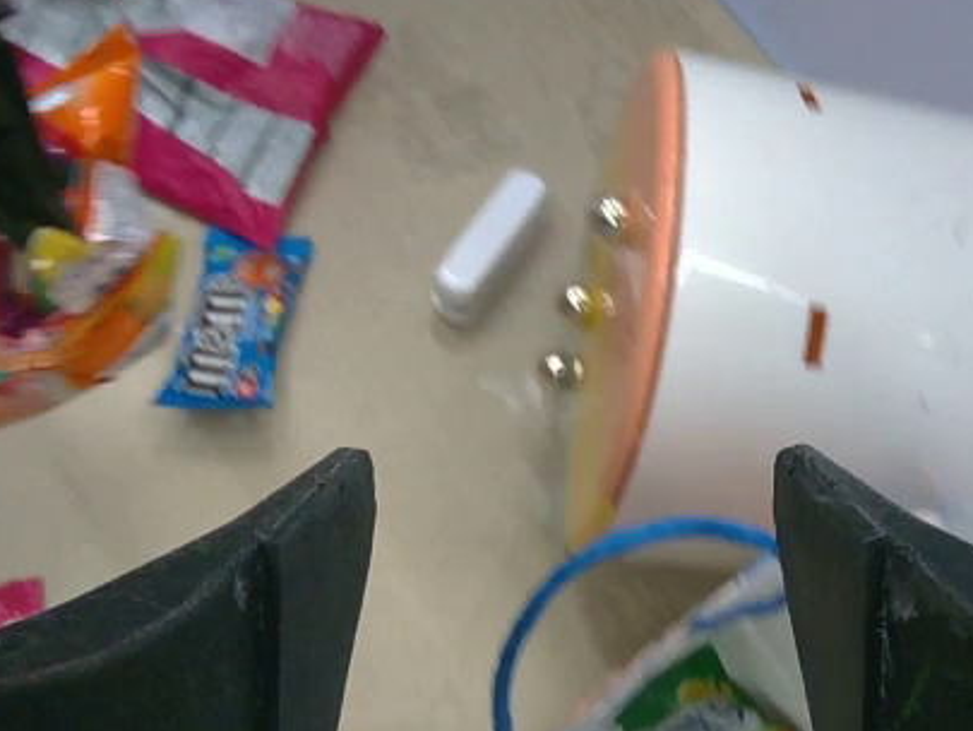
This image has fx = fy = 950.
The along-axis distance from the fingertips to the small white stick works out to 337mm.
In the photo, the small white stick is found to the left of the gripper.
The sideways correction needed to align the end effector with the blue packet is 198mm left.
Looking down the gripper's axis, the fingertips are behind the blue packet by 281mm.
